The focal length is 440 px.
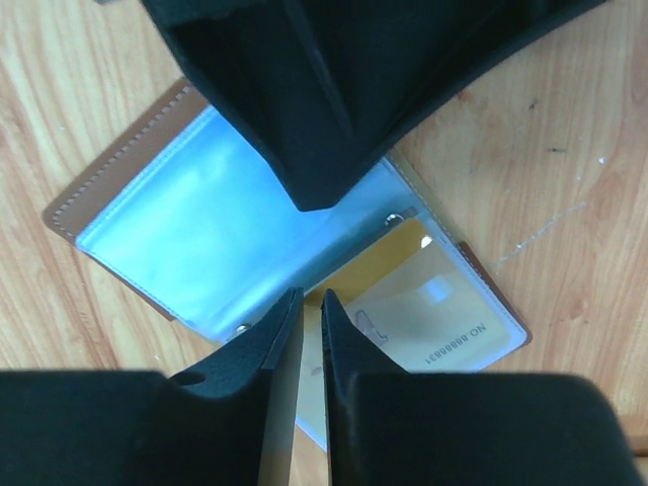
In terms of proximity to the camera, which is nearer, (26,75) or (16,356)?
(26,75)

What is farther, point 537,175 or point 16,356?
point 16,356

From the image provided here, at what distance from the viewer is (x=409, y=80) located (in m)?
0.095

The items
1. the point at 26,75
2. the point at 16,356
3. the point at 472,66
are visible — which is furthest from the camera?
the point at 16,356

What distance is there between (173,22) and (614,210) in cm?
15.7

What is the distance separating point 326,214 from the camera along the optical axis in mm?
147

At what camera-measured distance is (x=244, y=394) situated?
62 mm

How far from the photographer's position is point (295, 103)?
0.101 metres

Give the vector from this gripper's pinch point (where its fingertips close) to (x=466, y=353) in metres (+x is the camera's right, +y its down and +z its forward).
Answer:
(0.057, 0.022, 0.011)

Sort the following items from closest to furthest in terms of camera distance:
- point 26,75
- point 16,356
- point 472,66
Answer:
point 472,66
point 26,75
point 16,356

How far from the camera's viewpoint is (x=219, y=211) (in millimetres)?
143

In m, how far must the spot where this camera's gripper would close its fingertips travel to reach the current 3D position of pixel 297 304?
0.019

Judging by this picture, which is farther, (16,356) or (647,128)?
(16,356)

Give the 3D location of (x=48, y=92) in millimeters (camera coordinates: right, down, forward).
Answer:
(-85, -46, 133)

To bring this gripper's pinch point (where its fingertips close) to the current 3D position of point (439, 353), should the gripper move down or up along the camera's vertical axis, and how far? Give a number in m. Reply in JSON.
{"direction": "down", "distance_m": 0.022}

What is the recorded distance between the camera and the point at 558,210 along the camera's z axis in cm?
15.6

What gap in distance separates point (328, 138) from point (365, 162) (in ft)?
0.042

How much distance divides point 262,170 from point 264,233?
0.073ft

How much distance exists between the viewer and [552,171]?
149 mm

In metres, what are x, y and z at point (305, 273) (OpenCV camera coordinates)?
(-0.007, 0.011, 0.156)

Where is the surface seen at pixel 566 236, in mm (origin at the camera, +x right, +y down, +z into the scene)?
(90, -2, 161)

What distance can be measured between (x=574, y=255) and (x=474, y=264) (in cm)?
3.9

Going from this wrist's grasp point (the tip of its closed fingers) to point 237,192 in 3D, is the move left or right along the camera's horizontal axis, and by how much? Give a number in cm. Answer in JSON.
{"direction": "left", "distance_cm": 2.3}

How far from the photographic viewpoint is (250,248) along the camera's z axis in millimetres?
150

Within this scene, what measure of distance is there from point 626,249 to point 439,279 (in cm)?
7.8

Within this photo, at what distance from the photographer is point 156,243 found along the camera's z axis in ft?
0.480

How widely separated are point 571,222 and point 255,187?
4.51 inches
